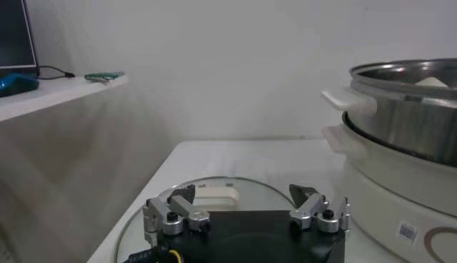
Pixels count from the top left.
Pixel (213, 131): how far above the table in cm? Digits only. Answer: 2.3
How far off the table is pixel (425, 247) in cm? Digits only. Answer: 4.6
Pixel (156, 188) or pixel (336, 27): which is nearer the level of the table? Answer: pixel (156, 188)
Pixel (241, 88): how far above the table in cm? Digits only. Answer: 14.6
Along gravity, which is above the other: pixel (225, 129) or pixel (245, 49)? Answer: pixel (245, 49)
